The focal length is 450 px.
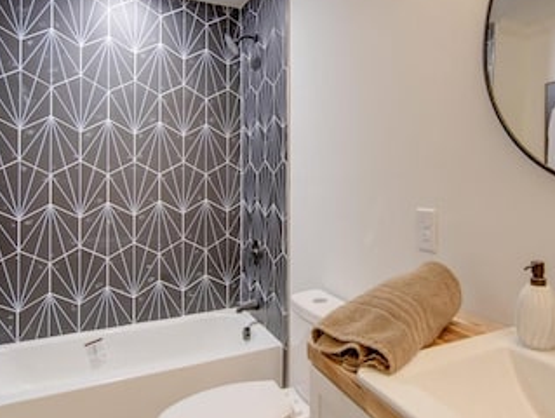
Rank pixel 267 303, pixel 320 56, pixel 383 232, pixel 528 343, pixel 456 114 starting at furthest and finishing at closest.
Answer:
pixel 267 303
pixel 320 56
pixel 383 232
pixel 456 114
pixel 528 343

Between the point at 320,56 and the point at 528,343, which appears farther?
the point at 320,56

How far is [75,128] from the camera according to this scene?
2869mm

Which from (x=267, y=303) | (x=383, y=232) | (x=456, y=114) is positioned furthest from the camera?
(x=267, y=303)

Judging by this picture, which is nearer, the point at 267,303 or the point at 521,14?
the point at 521,14

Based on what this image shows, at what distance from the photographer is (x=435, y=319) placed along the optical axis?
3.50 ft

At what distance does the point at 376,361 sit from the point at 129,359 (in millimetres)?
2316

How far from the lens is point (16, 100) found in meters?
2.77

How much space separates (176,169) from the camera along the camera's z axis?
121 inches

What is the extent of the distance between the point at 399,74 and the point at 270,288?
5.25 ft

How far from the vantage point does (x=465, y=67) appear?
48.1 inches

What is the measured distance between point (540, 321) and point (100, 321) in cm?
265

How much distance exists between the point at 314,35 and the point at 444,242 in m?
1.23

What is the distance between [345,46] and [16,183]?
208cm

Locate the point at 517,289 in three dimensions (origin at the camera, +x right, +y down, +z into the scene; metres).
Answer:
(0.61, 0.20, 1.10)

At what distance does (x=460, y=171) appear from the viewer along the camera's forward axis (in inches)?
49.6

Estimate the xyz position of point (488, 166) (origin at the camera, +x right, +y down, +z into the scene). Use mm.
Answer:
(579, -118, 1165)

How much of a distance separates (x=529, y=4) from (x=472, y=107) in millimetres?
301

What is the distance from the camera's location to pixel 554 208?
991mm

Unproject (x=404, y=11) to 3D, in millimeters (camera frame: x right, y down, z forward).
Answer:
(439, -675, 1448)

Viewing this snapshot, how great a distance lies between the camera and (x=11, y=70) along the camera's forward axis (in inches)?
108

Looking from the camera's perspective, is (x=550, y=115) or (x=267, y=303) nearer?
(x=550, y=115)

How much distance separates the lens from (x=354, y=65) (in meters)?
1.76
